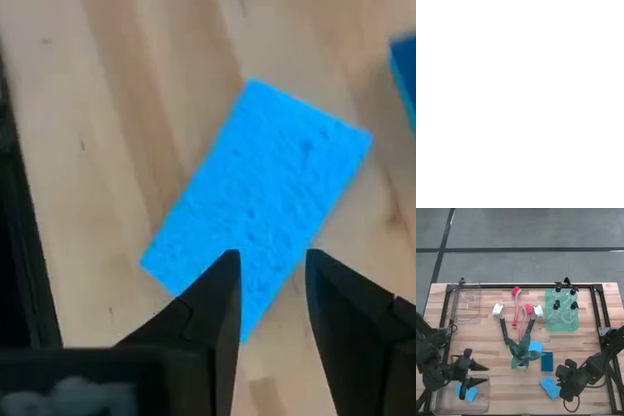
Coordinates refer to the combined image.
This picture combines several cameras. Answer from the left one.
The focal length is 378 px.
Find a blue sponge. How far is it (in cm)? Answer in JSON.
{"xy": [258, 201], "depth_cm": 17.1}
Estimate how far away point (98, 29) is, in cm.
21.7
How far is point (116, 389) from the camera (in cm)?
3.4
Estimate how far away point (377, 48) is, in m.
0.170
